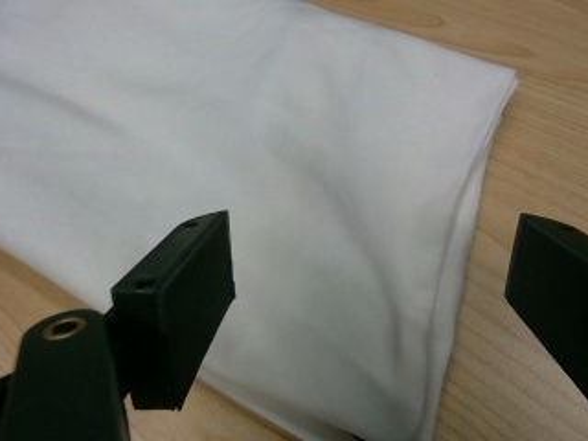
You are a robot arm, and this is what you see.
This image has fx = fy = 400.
- Which one is more distant from the lens: the cloth near (327,212) or pixel (54,96)? Tell me briefly.
- Pixel (54,96).
- Compare the depth of pixel (418,258) and pixel (142,294). Which is farther? Tell me briefly.
- Pixel (418,258) is the farther one.
- How far off is pixel (59,324) from whoever took this picture? Measure in mm. Tell me briefly.
- 68 mm, roughly.
- What's nearer the camera in this picture, pixel (386,370) or pixel (282,195)? Tell me briefly.
- Pixel (386,370) is in front.
- What's the camera's distance to pixel (6,188)? Measure in mm. Tell me briefly.
- About 180 mm from the camera.
- How distant is the cloth near (327,212) from pixel (418,258)? Measure in mm. Tell me briefly.
- ~39 mm
